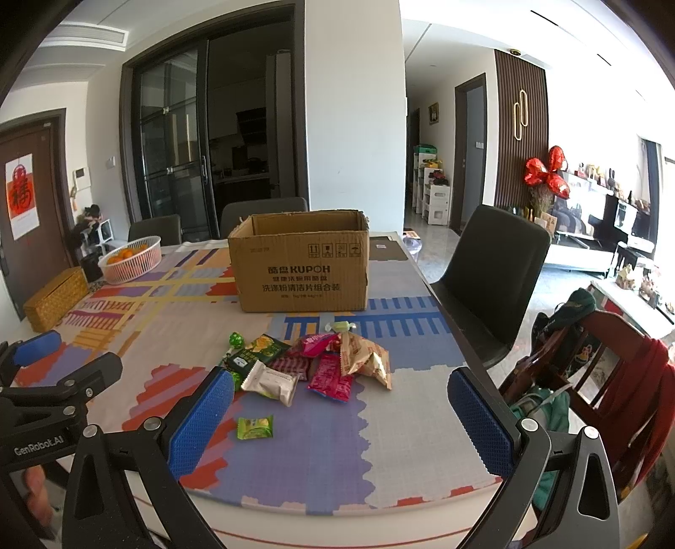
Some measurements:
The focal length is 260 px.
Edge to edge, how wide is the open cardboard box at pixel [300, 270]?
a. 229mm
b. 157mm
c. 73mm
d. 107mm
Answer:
a. 229mm
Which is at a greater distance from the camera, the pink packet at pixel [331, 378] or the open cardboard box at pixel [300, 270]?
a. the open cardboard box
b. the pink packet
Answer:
a. the open cardboard box
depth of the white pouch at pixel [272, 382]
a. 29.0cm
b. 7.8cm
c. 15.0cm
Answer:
a. 29.0cm
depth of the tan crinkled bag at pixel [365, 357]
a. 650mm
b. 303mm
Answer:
b. 303mm
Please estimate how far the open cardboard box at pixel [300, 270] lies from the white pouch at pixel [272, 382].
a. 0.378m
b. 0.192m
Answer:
b. 0.192m
